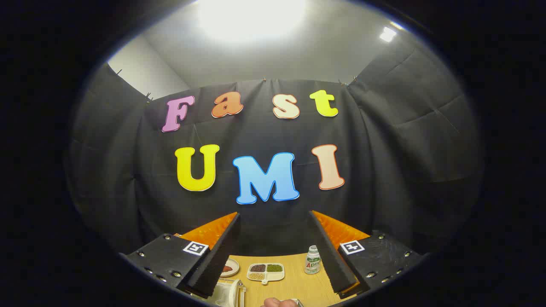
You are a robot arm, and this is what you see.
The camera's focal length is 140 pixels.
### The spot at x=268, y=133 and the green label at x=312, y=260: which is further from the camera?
The spot at x=268, y=133

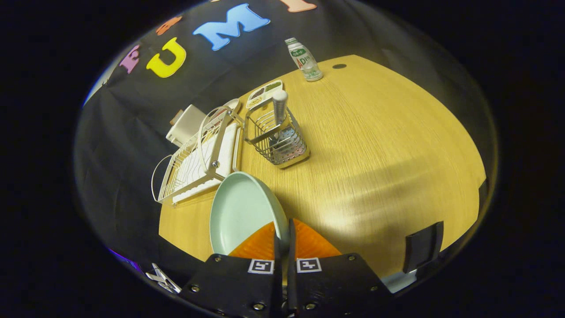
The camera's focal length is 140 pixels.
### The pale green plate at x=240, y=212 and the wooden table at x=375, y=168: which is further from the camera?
The pale green plate

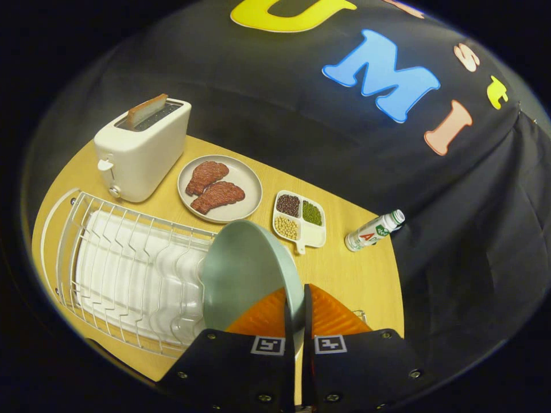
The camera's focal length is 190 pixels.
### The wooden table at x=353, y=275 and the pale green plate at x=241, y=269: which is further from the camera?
The wooden table

